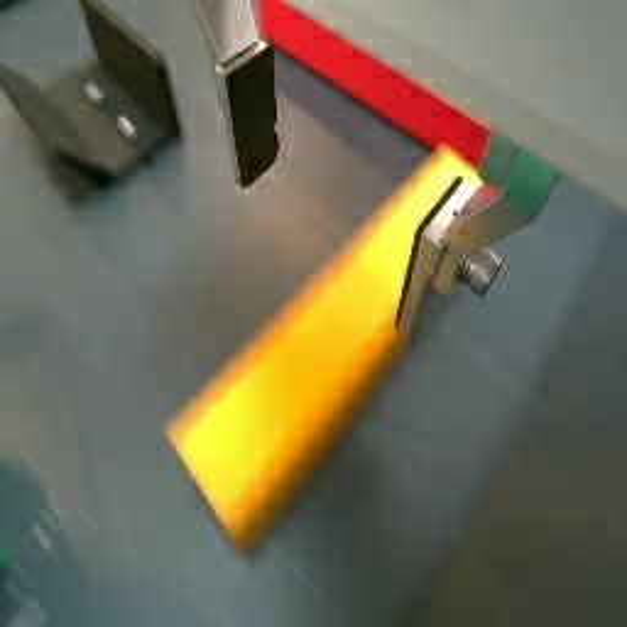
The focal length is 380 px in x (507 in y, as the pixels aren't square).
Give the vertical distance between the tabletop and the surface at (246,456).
3.7 centimeters

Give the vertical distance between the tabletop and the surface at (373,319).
3.7 centimeters

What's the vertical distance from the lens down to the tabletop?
18.5 centimeters

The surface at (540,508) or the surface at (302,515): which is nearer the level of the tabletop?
The surface at (302,515)

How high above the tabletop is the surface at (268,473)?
3.6 centimeters

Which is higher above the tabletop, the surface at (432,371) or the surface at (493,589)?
The surface at (493,589)

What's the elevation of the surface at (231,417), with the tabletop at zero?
3.7 centimeters

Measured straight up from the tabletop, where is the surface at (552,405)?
1.7 centimeters

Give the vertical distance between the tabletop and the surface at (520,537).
2.5 centimeters

